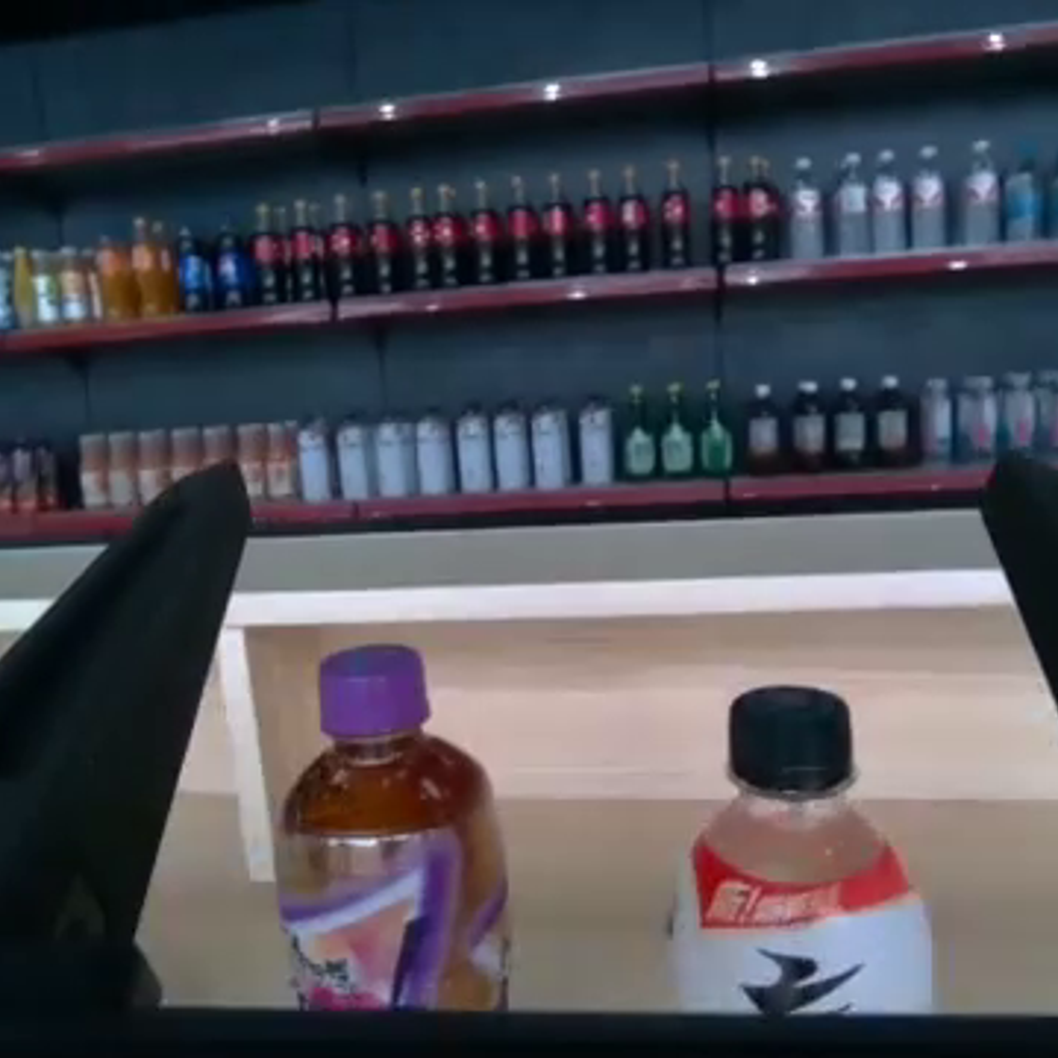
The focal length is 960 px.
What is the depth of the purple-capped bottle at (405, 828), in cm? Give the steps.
Real size ≈ 5.3 cm
Edges: (277, 835), (497, 824)
Size in the image = √((497 − 277)² + (835 − 824)²) = 220 px
Distance = focal length × real size ÷ size in the image = 960 × 5.3 ÷ 220 = 23.1 cm
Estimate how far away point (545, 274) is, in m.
2.00
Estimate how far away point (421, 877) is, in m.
0.22
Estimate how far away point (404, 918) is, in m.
0.22
